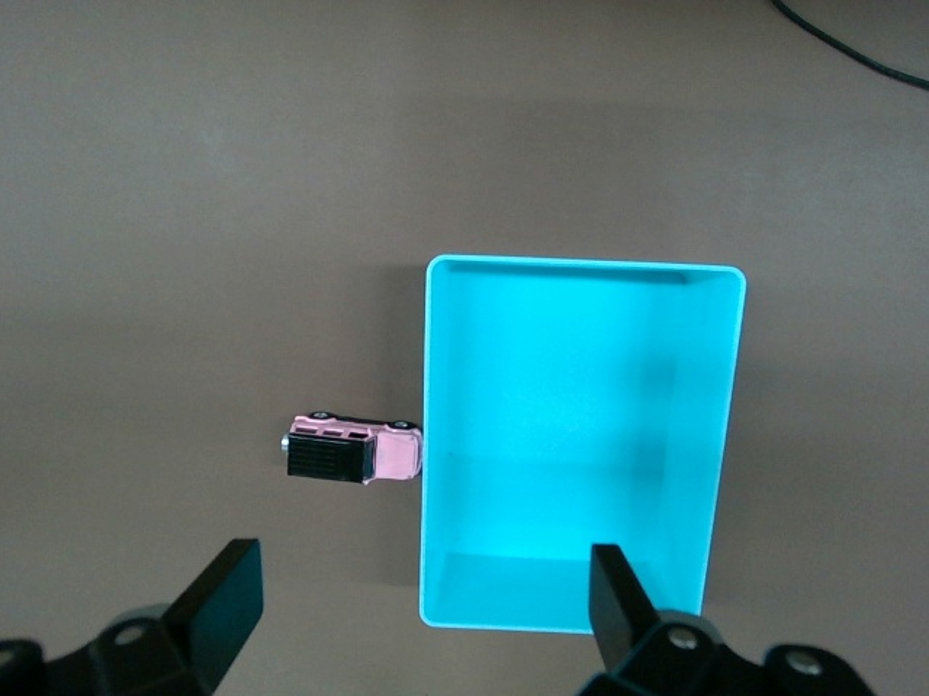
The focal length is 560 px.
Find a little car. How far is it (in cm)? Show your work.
Position in the image: (327, 445)
Edges: (348, 480), (355, 418)
Span in pixels = √((355 - 348)² + (480 - 418)²) = 62 px
True span ≈ 6.0 cm
Depth = focal length × true span / span in pixels = 560 × 6.0 / 62 = 54.2 cm
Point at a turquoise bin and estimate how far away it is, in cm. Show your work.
Position in the image: (578, 376)
Edges: (572, 630), (587, 261)
Span in pixels = √((587 - 572)² + (630 - 261)²) = 369 px
True span ≈ 32.4 cm
Depth = focal length × true span / span in pixels = 560 × 32.4 / 369 = 49.2 cm
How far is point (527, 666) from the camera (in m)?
0.600
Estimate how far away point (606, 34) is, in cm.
47.6
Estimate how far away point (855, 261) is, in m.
0.505
